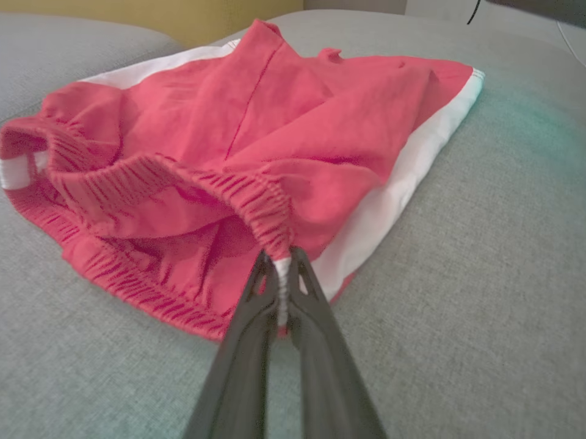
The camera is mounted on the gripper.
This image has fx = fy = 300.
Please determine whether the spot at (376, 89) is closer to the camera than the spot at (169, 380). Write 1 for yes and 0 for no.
0
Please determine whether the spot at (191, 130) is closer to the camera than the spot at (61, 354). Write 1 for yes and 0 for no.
0
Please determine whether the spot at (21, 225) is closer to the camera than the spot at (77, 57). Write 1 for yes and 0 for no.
1
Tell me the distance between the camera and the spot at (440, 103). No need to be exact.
23 cm or so.
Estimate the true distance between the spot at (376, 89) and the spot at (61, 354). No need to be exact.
Around 21 cm.
